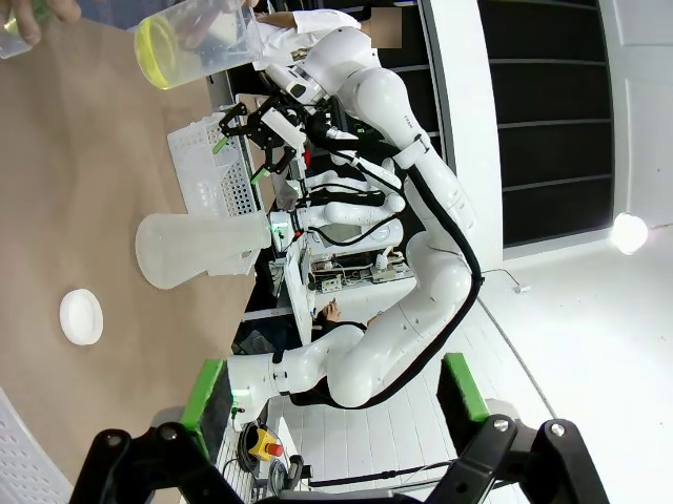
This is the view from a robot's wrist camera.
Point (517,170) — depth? Depth: 450.6 centimeters.
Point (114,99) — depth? Depth: 40.7 centimeters.
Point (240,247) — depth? Depth: 45.5 centimeters.
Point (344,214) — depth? Depth: 211.3 centimeters.
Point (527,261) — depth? Depth: 473.7 centimeters.
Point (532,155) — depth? Depth: 442.5 centimeters.
